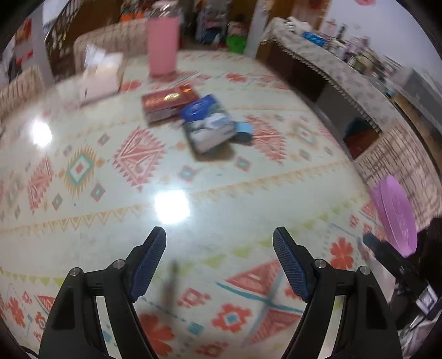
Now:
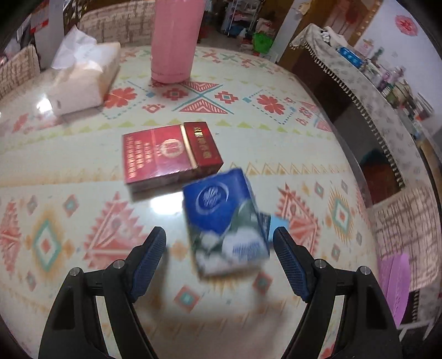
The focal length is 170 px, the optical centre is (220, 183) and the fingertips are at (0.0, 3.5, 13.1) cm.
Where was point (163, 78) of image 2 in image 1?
[159, 70]
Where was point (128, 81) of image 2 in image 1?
[133, 77]
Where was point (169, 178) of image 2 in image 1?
[173, 109]
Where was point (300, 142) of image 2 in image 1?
[259, 95]
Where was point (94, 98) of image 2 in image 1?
[113, 85]
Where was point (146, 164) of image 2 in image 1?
[158, 104]
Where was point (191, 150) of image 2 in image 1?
[184, 96]
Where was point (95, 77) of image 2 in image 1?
[114, 71]
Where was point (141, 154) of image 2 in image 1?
[154, 100]
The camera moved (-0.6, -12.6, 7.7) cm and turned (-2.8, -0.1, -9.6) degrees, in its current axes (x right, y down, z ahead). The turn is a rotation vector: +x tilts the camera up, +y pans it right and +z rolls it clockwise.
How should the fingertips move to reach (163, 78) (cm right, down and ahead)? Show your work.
Match in image 1: (159, 70)
Lens distortion: too large to triangulate
Depth by eye ~ 21.3 cm
Right of the camera ~ -8.7 cm
Down from the camera ~ -16.2 cm
Offset = (right, down, depth) - fingertips = (-8.7, -16.2, 21.3) - (0.0, 3.5, 13.1) = (-8.7, -19.7, 8.2) cm
If I closed now, would that point be between the fingertips? no
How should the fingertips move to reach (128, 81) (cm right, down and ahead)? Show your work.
Match in image 1: (133, 77)
Lens distortion: too large to triangulate
Depth by eye ~ 21.4 cm
Right of the camera ~ -15.2 cm
Down from the camera ~ -16.9 cm
Offset = (right, down, depth) - fingertips = (-15.2, -16.9, 21.4) - (0.0, 3.5, 13.1) = (-15.2, -20.4, 8.3) cm
If I closed now, would that point be between the fingertips? no
